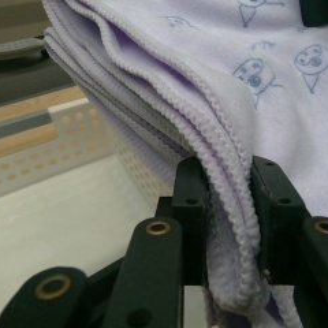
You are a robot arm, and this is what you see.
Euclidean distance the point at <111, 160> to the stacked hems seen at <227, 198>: 31.2 cm.
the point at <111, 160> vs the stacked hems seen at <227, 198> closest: The stacked hems seen at <227, 198>.
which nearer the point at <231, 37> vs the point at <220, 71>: The point at <220, 71>.
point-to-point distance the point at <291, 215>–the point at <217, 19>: 13.0 cm.
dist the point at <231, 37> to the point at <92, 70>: 8.0 cm.
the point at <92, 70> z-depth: 11.7 cm.
